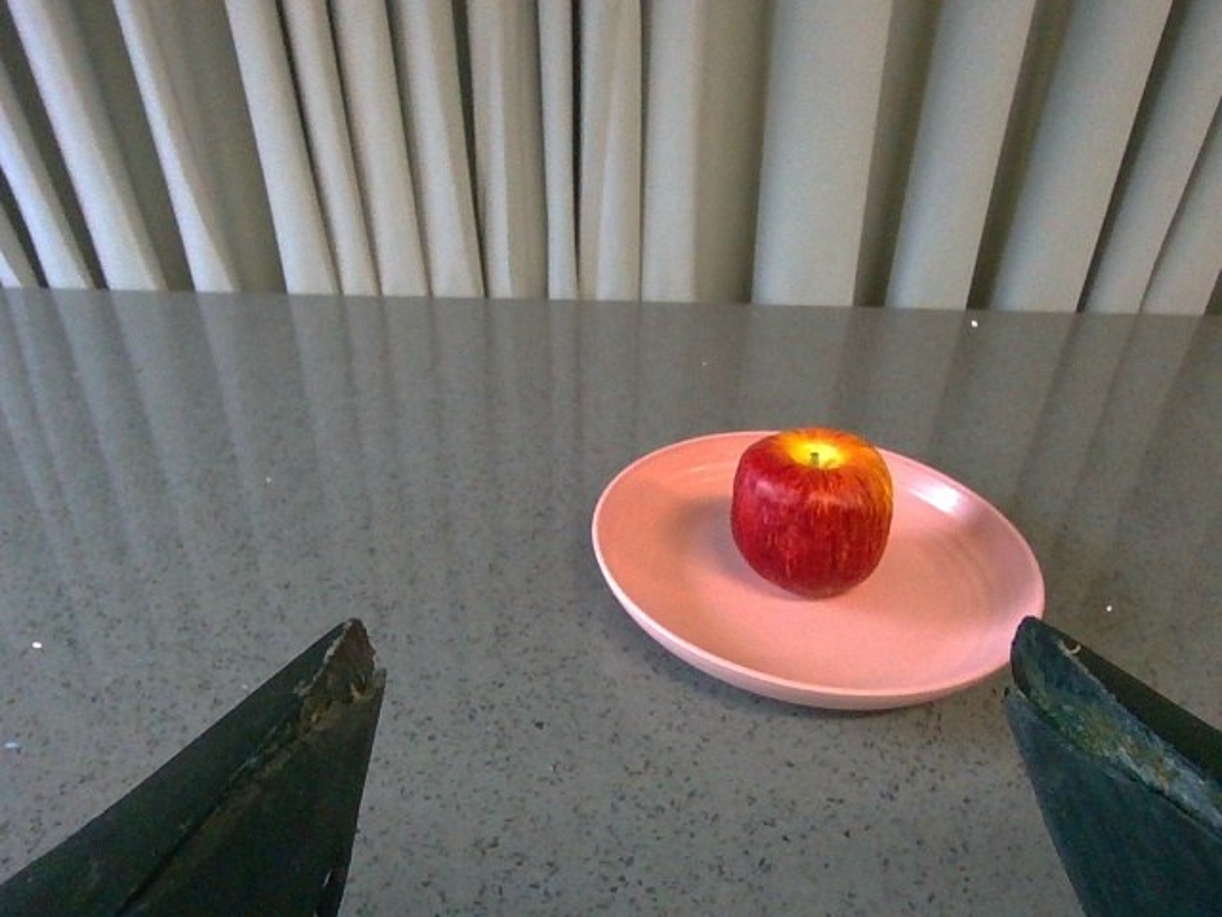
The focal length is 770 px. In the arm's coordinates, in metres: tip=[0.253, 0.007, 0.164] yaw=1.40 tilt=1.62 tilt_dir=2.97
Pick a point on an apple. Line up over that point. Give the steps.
Apple: pixel (812, 512)
Spot straight below the gripper: below the picture
Error right in the picture ≈ 0.075 m
Error up in the picture ≈ 0.179 m
Picture right, in the arm's axes = (cos(yaw), sin(yaw)) = (cos(1.40), sin(1.40)) = (0.170, 0.985)
Picture up, in the arm's axes = (-sin(yaw), cos(yaw)) = (-0.985, 0.170)
Move = error right × picture right + error up × picture up = 0.075 × (0.170, 0.985) + 0.179 × (-0.985, 0.170) = (-0.164, 0.104) m
Goal = tip + move = (0.253, 0.007) + (-0.164, 0.104) = (0.089, 0.111) m
Distance to move = √((-0.164)² + 0.104²) = 0.194 m
Lined up to begin with (within 0.02 m)? 0.194 ≥ 0.02, so no
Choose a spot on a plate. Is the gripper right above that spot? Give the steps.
Plate: pixel (669, 558)
Spot straight below the gripper: below the picture
Error right in the picture ≈ 0.024 m
Error up in the picture ≈ 0.220 m
Picture right, in the arm's axes = (cos(yaw), sin(yaw)) = (cos(1.40), sin(1.40)) = (0.170, 0.985)
Picture up, in the arm's axes = (-sin(yaw), cos(yaw)) = (-0.985, 0.170)
Move = error right × picture right + error up × picture up = 0.024 × (0.170, 0.985) + 0.220 × (-0.985, 0.170) = (-0.213, 0.061) m
Goal = tip + move = (0.253, 0.007) + (-0.213, 0.061) = (0.040, 0.068) m
Distance to move = √((-0.213)² + 0.061²) = 0.222 m
Lined up (within 0.02 m)? 0.222 ≥ 0.02, so no
